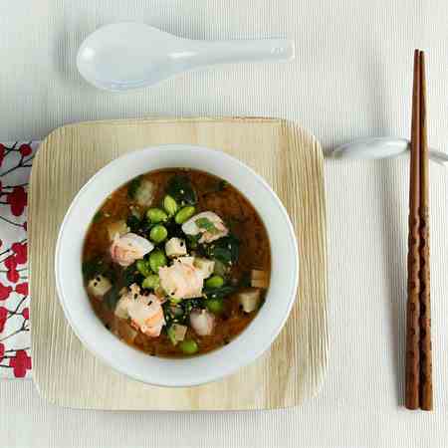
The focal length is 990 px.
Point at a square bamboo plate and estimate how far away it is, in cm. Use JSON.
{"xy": [301, 202], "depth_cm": 61.0}
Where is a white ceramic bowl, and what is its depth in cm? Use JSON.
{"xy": [204, 361], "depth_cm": 56.6}
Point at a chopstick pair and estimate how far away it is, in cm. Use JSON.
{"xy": [417, 256], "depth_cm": 62.9}
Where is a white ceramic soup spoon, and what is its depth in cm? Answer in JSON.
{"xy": [162, 55], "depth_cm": 64.1}
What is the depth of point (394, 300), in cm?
64.6
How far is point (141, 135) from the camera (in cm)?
61.1
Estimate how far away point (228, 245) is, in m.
0.589
